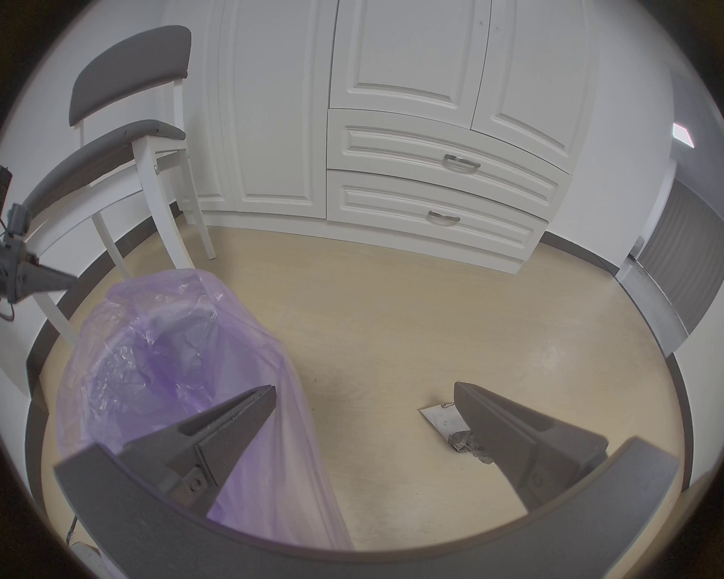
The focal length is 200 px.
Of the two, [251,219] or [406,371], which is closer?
[406,371]

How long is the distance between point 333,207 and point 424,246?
35.9 centimetres

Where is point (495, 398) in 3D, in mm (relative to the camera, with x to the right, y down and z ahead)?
(56, 46, 66)

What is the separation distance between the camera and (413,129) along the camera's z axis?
433 millimetres

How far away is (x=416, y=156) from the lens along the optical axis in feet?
1.586

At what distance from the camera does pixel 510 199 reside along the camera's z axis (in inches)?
19.62

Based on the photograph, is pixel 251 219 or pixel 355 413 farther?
pixel 251 219

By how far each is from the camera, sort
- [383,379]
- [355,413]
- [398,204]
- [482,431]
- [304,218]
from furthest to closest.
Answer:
[304,218] > [398,204] > [383,379] > [355,413] > [482,431]

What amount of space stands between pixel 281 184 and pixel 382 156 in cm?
35.7

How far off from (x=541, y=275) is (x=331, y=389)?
3.426 ft

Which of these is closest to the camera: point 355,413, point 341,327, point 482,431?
point 482,431

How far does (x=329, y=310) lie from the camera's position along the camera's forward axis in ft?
1.612

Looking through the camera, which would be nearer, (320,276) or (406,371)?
(406,371)

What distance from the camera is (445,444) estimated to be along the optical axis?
28.1 cm

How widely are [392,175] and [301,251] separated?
394 millimetres

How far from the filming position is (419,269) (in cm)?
65.5

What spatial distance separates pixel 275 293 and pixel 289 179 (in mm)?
394

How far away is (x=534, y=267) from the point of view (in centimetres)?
78.9

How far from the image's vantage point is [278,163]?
55.3 cm

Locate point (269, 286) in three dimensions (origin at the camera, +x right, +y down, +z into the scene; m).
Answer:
(-0.271, -0.011, 0.533)

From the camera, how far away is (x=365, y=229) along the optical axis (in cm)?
69.9

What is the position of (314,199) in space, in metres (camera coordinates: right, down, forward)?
(-0.168, -0.314, 0.634)

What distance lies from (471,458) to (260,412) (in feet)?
1.304
